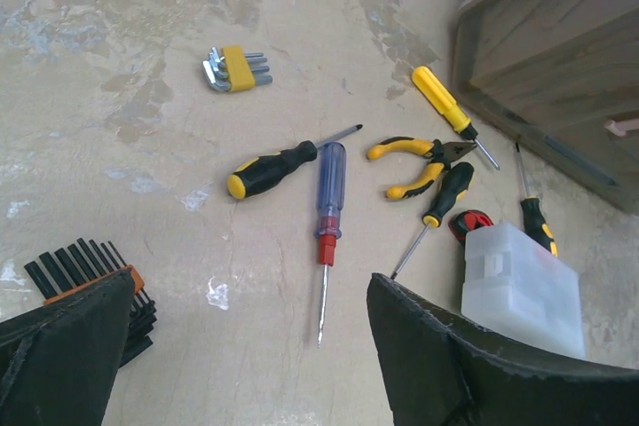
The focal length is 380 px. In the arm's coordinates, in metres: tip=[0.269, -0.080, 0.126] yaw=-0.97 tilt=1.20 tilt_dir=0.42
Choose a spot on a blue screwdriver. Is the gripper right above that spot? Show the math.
Blue screwdriver: pixel (329, 190)
Where the gripper would land: (174, 303)
Gap right in the image: about 0.113 m
Gap up in the image: about 0.092 m
Image right, in the arm's axes = (cos(yaw), sin(yaw)) = (cos(-0.97), sin(-0.97)) = (0.565, -0.825)
Image up, in the arm's axes = (-sin(yaw), cos(yaw)) = (0.825, 0.565)
Move = gap right * image right + gap up * image up = 0.113 * (0.565, -0.825) + 0.092 * (0.825, 0.565) = (0.140, -0.041) m
Goal = tip + move = (0.269, -0.080) + (0.140, -0.041) = (0.409, -0.121) m
Length of the move = sqrt(0.140^2 + (-0.041)^2) = 0.146 m
Lined up (within 0.02 m)? 0.146 >= 0.02, so no
